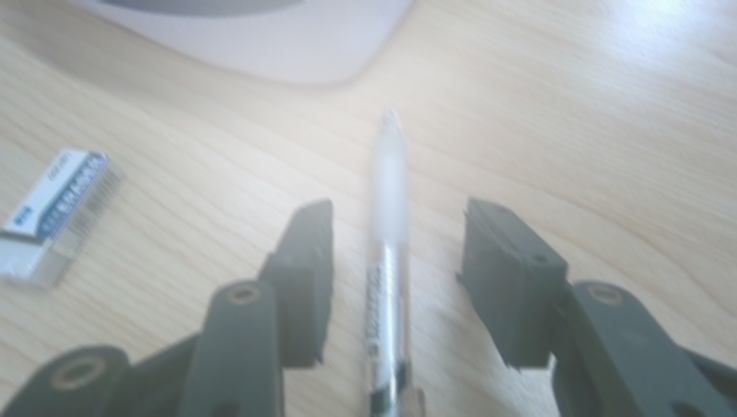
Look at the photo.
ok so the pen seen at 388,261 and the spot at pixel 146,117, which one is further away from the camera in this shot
the spot at pixel 146,117
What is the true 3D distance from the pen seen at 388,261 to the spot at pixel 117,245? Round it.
about 0.09 m
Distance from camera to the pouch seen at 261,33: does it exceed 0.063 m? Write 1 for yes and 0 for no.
1
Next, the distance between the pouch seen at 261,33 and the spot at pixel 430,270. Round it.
about 0.09 m
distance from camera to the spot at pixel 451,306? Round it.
about 0.10 m
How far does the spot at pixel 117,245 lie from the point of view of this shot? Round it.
about 0.12 m
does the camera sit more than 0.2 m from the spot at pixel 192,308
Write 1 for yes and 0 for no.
0
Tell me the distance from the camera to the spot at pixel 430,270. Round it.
about 0.11 m
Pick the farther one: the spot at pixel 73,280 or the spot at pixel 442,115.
the spot at pixel 442,115
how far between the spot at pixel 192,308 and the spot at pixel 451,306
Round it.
about 0.07 m
